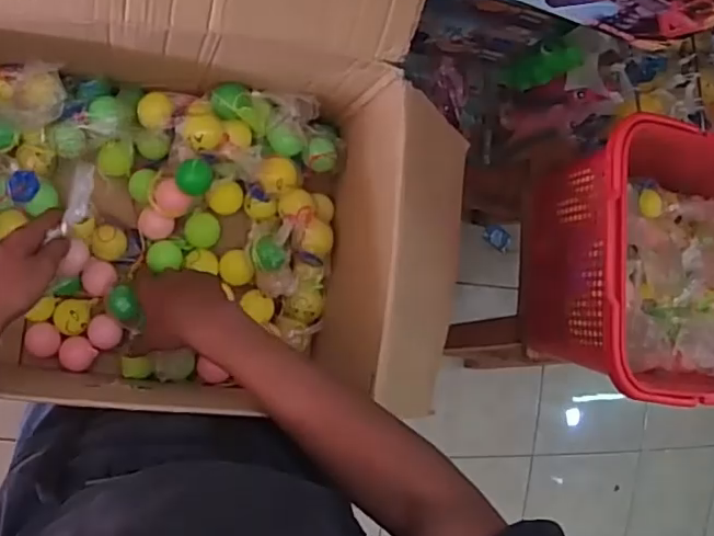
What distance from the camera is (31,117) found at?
1.928 ft

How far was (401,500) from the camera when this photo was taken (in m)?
0.424

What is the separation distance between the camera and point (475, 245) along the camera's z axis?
1603 millimetres

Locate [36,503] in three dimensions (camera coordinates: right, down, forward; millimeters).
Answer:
(-218, 167, 414)

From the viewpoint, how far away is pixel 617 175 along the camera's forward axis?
0.647 meters

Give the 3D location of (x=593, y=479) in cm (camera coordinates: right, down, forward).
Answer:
(67.3, 53.5, 169.3)

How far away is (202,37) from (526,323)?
559mm

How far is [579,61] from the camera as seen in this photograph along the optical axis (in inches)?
35.31

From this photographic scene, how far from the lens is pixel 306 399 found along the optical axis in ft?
1.573

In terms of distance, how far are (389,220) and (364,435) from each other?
0.200 m

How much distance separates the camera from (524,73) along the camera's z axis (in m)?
0.970

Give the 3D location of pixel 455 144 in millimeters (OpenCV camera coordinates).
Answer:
(104, -122, 671)

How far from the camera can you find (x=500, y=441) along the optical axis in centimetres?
155.7

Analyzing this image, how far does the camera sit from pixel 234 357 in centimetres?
51.3
